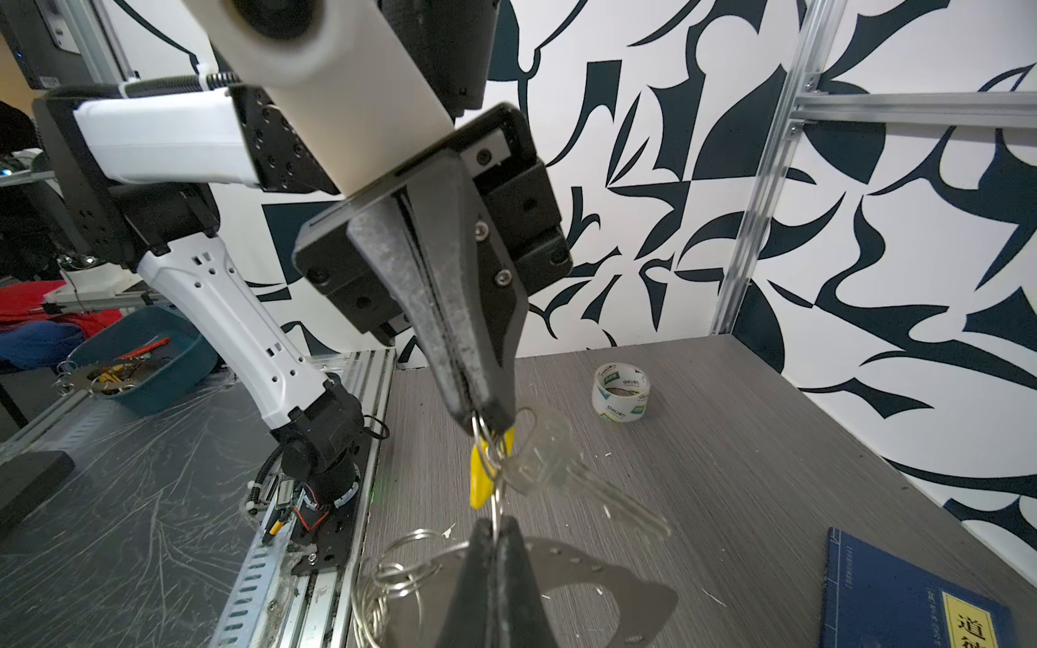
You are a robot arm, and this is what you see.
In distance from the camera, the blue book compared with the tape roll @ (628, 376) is closer.
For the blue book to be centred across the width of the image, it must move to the left.
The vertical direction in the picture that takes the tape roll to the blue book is down.
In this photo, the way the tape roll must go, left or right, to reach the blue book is right.
